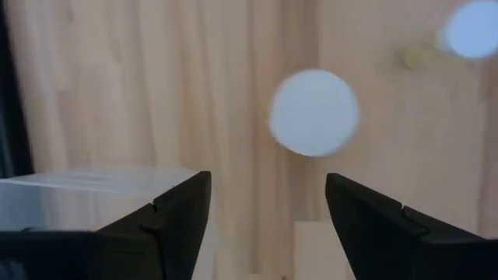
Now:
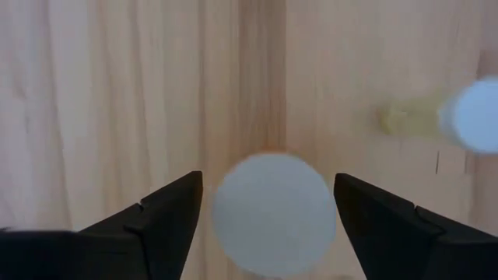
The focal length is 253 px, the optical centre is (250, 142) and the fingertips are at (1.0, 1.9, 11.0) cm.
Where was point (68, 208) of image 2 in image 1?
[156, 157]
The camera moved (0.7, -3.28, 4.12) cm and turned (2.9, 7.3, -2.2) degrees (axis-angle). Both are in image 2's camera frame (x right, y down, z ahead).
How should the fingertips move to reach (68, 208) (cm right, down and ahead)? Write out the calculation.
Same point in image 1: (156, 157)
Lens distortion: small
Without the rotation = (156, 157) rotated by (-2.9, -7.3, 2.2) degrees = (116, 167)
Shift in x = 116 - 68 = 48 px
Pixels from centre = 116 - 250 = -134 px
Depth = (focal length · move right - pixels from centre · move ahead) / shift = (253 · 0.7 - (-134) · 4.12) / 48 = (177.1 - (-552.08)) / 48 = 729.18 / 48 = 15.2 cm
Right of the camera ≈ -11.1 cm
Down from the camera ≈ 4.1 cm
From the fingertips = (right, down, depth) - fingertips = (-11.1, 4.1, 15.2) - (1.0, 1.9, 11.0) = (-12.1, 2.2, 4.2) cm
Would the fingertips close on that exact spot? no
